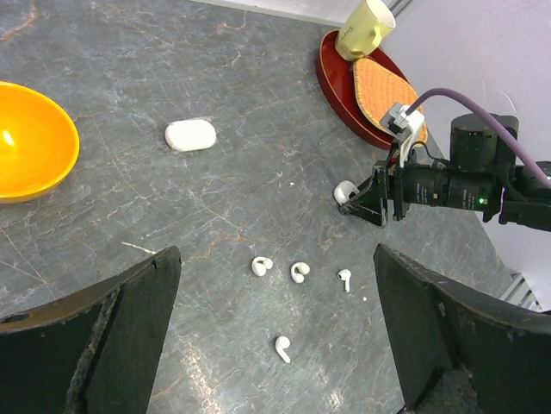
At what distance from the camera does the spot at (76, 237) appear? Use a full sentence. Looking through the camera, the spot at (76, 237) is about 33.2 cm away.
which is deeper the spot at (353, 241) or the spot at (47, 251)
Use a full sentence. Comparing the spot at (353, 241) with the spot at (47, 251), the object at greater depth is the spot at (353, 241).
From where this photo was taken, how far away is the spot at (322, 160)? Tell me briefly. The depth of the spot at (322, 160) is 57.3 cm.
Report the depth value at the spot at (194, 162). Use a full sentence. In camera coordinates, the spot at (194, 162) has a depth of 43.8 cm.
